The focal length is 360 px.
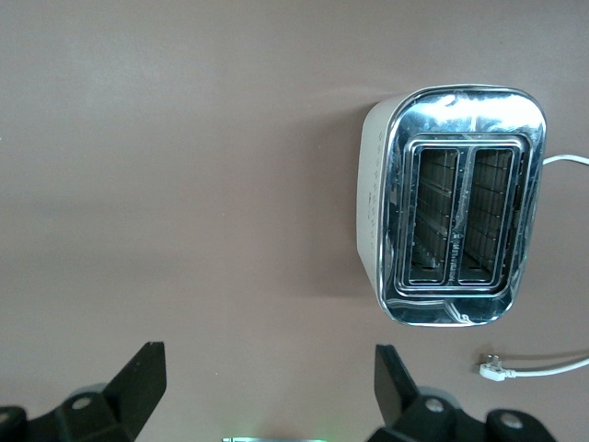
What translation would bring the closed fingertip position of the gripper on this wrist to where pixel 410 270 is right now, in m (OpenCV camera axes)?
(0.130, -0.010, 0.206)

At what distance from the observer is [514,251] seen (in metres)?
0.360

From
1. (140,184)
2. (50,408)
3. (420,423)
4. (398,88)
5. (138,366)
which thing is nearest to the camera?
(420,423)

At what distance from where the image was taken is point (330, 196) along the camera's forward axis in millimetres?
530

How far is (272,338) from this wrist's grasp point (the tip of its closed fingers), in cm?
45.3

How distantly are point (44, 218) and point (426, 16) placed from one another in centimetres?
62.6

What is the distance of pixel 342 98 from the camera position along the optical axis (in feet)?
1.619

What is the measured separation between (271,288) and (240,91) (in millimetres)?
300

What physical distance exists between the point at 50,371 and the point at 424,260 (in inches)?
25.76

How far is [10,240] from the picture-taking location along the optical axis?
1.823 feet

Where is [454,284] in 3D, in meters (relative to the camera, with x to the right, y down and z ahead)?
(0.164, 0.065, 0.369)

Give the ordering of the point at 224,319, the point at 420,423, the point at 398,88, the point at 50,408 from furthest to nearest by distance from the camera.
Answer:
the point at 50,408 → the point at 224,319 → the point at 398,88 → the point at 420,423

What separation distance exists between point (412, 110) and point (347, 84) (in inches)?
7.31

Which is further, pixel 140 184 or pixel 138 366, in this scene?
pixel 140 184

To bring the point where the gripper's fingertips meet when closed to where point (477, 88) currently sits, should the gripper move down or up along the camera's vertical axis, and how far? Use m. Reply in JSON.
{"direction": "up", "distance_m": 0.182}

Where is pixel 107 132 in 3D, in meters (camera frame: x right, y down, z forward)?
(-0.273, -0.130, 0.509)

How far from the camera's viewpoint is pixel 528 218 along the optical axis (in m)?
0.350

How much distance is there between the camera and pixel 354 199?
531mm

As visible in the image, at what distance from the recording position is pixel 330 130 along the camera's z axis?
505mm

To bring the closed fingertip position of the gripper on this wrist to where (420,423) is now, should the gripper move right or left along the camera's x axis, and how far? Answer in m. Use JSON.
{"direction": "right", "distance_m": 0.044}

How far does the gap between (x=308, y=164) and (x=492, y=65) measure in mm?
283

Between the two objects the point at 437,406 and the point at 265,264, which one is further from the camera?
the point at 265,264

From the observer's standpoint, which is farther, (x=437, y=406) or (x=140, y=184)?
(x=140, y=184)

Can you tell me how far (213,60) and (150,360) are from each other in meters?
0.446

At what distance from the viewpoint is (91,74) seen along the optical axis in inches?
19.24

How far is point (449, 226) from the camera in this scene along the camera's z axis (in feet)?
1.168

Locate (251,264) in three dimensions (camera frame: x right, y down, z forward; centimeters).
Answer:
(-7.1, 6.6, 56.1)
